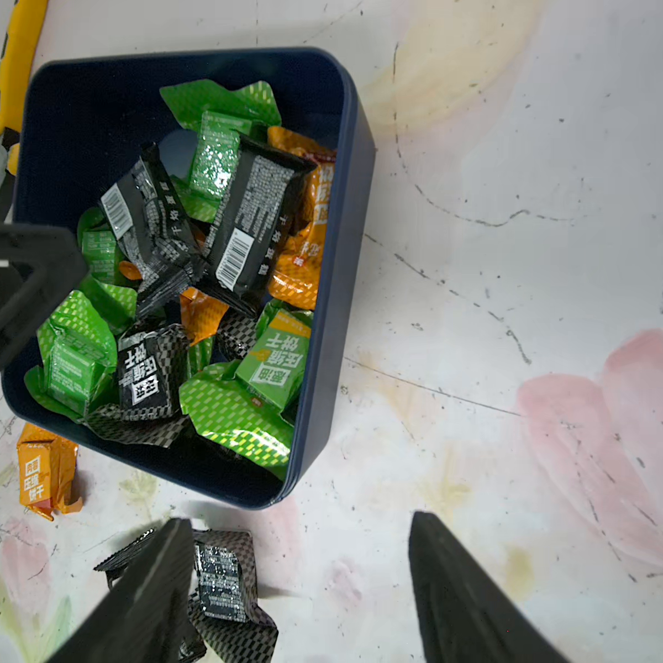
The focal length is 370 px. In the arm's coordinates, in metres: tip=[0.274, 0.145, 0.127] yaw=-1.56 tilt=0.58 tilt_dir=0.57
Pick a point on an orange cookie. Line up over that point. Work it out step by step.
Orange cookie: pixel (46, 476)
Spot straight below the gripper: (368, 430)
Gap right in the image ≈ -0.224 m
Gap up in the image ≈ -0.046 m
Image right, in the arm's axes = (cos(yaw), sin(yaw)) = (cos(-1.56), sin(-1.56)) = (0.011, -1.000)
Image up, in the arm's axes = (-sin(yaw), cos(yaw)) = (1.000, 0.011)
Move = gap right · image right + gap up · image up = -0.224 · (0.011, -1.000) + (-0.046) · (1.000, 0.011) = (-0.048, 0.223) m
New position = tip + move = (0.274, 0.145) + (-0.048, 0.223) = (0.226, 0.368) m
Length of the move = √((-0.048)² + 0.223²) = 0.228 m
Lined up already (within 0.02 m)? 0.228 ≥ 0.02, so no
